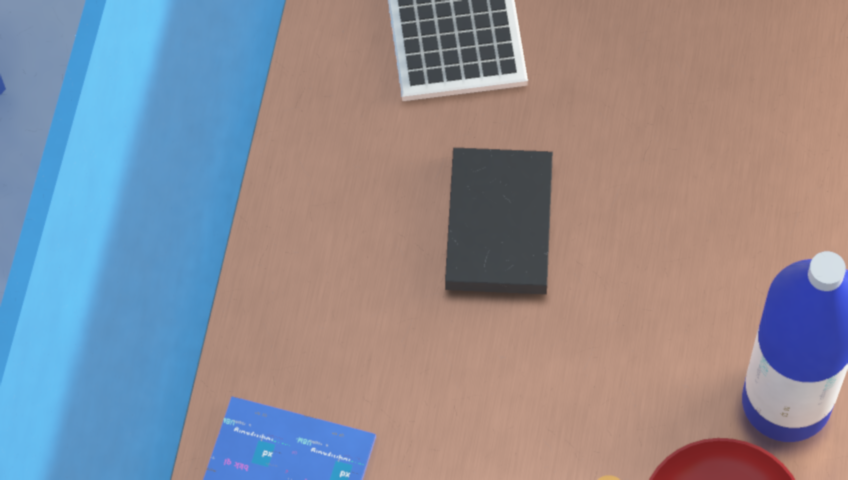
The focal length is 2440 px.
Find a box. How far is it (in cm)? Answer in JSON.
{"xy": [499, 221], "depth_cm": 243.1}
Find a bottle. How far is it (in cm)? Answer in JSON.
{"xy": [799, 350], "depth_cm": 214.9}
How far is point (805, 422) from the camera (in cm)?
230.3
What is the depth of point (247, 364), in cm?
239.7
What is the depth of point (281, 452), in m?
2.347
